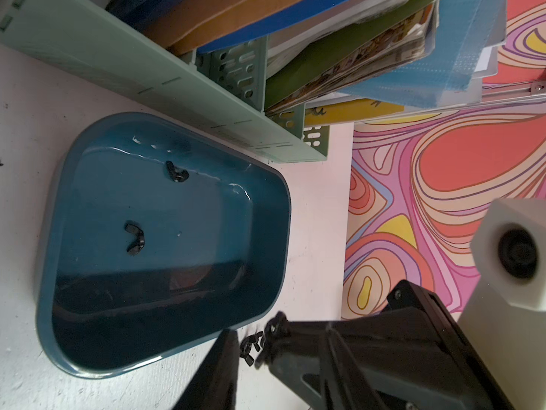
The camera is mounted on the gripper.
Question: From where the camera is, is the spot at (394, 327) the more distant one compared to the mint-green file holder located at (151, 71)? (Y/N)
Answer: N

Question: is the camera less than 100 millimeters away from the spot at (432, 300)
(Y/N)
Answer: N

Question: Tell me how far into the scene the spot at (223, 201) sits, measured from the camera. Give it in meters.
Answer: ~0.317 meters

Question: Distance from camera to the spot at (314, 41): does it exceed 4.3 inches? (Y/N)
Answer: Y

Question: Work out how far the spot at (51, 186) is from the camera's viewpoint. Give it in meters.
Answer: ~0.183 meters

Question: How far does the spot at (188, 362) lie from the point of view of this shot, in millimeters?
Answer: ~291 millimeters

